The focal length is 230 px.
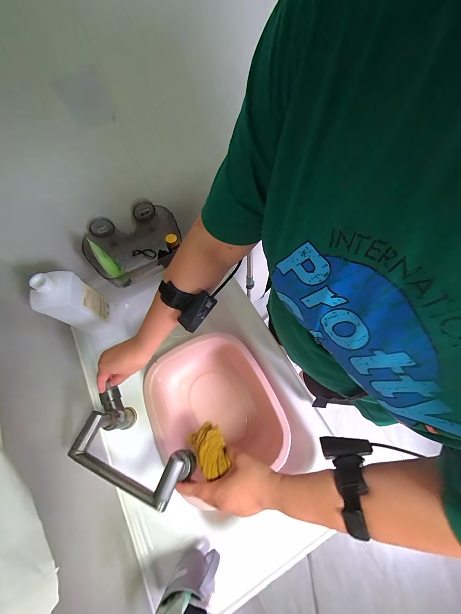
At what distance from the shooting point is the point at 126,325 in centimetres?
63.8

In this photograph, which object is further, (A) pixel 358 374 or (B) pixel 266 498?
(B) pixel 266 498

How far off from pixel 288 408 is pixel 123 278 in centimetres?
52.5

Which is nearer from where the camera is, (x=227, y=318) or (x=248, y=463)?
(x=248, y=463)

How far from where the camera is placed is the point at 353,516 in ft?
0.898

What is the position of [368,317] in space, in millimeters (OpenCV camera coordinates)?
(123, 10, 203)

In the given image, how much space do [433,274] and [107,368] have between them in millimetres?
478

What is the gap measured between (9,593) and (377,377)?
320mm

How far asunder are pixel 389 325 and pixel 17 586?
33.6cm

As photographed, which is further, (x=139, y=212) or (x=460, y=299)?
(x=139, y=212)

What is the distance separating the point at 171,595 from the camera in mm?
350

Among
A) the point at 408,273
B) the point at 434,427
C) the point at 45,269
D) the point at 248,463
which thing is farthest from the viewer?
the point at 45,269

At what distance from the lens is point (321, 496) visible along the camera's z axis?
30.2 centimetres

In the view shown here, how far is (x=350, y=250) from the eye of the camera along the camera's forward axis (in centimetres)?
19.6

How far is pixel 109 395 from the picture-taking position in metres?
0.504

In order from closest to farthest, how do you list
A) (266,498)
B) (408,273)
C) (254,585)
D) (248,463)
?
(408,273) → (266,498) → (248,463) → (254,585)

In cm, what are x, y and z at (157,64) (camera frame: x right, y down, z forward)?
(-11.5, -38.0, 35.5)

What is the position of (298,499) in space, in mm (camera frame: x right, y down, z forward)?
(94, 267, 315)

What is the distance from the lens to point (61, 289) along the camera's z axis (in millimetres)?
462

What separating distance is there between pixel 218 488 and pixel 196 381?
0.347 meters

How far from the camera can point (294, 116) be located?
7.29 inches

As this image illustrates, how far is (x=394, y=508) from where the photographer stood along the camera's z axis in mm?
256
